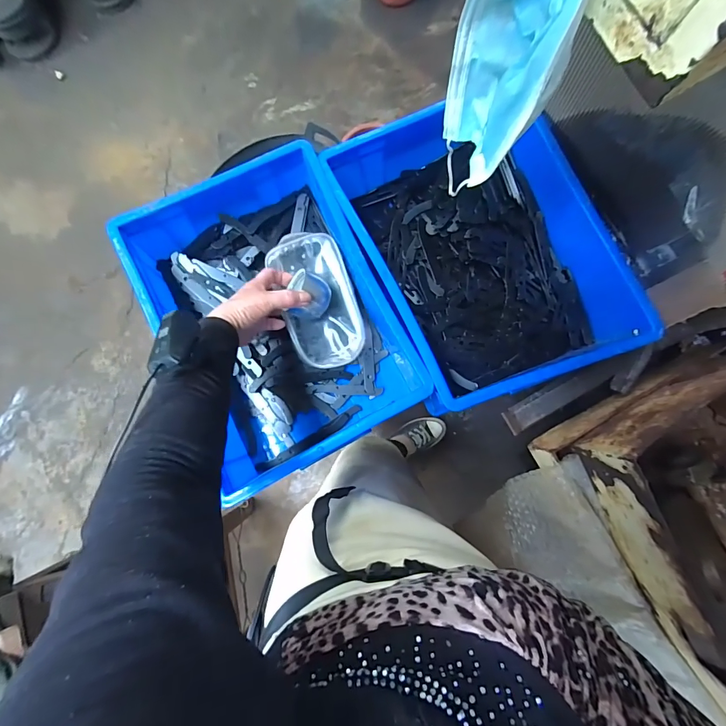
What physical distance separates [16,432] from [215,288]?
118.4 cm

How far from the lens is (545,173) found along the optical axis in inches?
21.00

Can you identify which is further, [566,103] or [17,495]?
[17,495]

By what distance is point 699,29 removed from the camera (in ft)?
0.63

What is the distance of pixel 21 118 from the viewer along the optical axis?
4.623 feet

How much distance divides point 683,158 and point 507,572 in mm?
448

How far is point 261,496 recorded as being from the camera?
3.918 ft

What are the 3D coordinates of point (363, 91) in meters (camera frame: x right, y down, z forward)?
(0.001, -0.969, 1.349)

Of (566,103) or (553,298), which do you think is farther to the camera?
(553,298)

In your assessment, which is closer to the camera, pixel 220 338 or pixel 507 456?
pixel 220 338

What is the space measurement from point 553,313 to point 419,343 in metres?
0.26

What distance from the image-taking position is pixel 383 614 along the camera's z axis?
22.0cm

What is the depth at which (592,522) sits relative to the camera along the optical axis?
1.582 feet

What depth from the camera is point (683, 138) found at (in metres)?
0.39

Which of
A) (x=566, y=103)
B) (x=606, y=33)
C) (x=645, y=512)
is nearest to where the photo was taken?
(x=606, y=33)

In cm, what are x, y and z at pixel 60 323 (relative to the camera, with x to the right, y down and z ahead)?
(-105.6, -13.6, 131.7)

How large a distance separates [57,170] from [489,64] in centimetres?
169.9

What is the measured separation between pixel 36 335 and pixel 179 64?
1.09 meters

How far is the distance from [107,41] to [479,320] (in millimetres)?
1785

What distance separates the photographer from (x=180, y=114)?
136.4 centimetres

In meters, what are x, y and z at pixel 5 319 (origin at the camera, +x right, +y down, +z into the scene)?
(-1.235, -0.151, 1.303)

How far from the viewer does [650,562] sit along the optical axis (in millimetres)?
424

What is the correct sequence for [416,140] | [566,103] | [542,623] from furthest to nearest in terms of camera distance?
[416,140]
[566,103]
[542,623]
